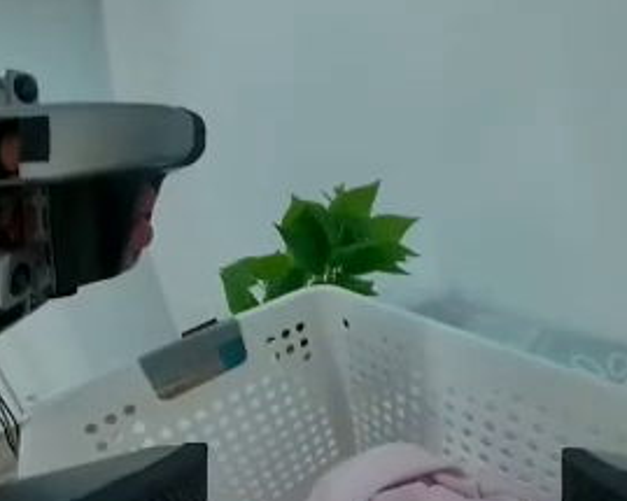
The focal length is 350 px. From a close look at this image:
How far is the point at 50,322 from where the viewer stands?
1884mm

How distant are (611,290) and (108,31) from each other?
2.418m

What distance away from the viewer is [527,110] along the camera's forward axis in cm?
47.5

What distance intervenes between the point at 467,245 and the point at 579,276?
0.711ft

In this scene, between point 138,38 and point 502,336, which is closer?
point 502,336

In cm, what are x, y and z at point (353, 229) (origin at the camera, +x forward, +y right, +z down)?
(46.4, 5.2, -2.8)

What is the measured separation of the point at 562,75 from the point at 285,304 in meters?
0.506

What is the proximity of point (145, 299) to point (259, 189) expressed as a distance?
1.370 meters

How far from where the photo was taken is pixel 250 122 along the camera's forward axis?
1.163 meters

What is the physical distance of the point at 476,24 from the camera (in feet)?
1.629

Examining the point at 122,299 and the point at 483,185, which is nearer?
the point at 483,185

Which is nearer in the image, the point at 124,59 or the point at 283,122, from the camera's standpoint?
the point at 283,122

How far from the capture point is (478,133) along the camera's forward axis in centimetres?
55.5

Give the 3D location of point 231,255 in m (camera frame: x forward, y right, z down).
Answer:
(1.618, -0.373, 0.020)

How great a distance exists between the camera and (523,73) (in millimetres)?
461

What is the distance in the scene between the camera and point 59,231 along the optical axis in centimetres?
16.6

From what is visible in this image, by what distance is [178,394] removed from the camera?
10.07 inches
